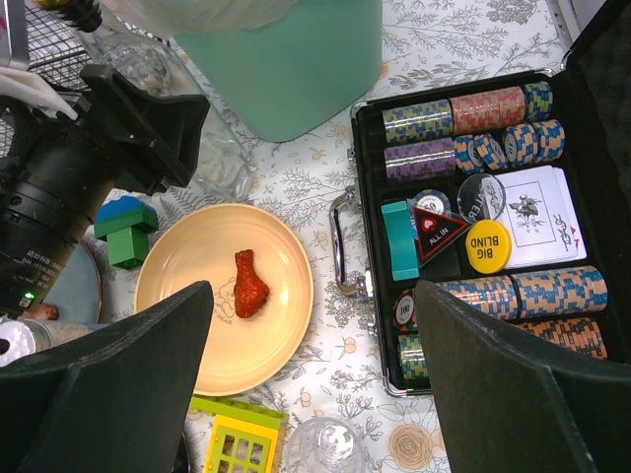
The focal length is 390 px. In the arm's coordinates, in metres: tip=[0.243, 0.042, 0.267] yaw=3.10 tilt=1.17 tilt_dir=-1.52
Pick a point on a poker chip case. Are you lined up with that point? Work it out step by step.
Poker chip case: pixel (590, 88)
Going straight down, the gripper lands at: (368, 330)
Error right in the picture ≈ 0.217 m
Error up in the picture ≈ 0.212 m
Picture right, in the arm's axes = (cos(yaw), sin(yaw)) = (cos(3.10), sin(3.10)) = (-0.999, 0.042)
Picture up, in the arm's axes = (-sin(yaw), cos(yaw)) = (-0.042, -0.999)
Move = error right × picture right + error up × picture up = 0.217 × (-0.999, 0.042) + 0.212 × (-0.042, -0.999) = (-0.226, -0.203) m
New position = tip + move = (0.243, 0.042) + (-0.226, -0.203) = (0.017, -0.161) m
Length of the move = √((-0.226)² + (-0.203)²) = 0.304 m
Lined up (within 0.02 m)? 0.304 ≥ 0.02, so no
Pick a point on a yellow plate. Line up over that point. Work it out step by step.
Yellow plate: pixel (246, 350)
Going straight down, the gripper lands at: (368, 330)
Error right in the picture ≈ -0.125 m
Error up in the picture ≈ -0.019 m
Picture right, in the arm's axes = (cos(yaw), sin(yaw)) = (cos(3.10), sin(3.10)) = (-0.999, 0.042)
Picture up, in the arm's axes = (-sin(yaw), cos(yaw)) = (-0.042, -0.999)
Move = error right × picture right + error up × picture up = -0.125 × (-0.999, 0.042) + (-0.019) × (-0.042, -0.999) = (0.126, 0.014) m
New position = tip + move = (0.243, 0.042) + (0.126, 0.014) = (0.369, 0.056) m
Length of the move = √(0.126² + 0.014²) = 0.127 m
Lined up already (within 0.02 m)? 0.127 ≥ 0.02, so no
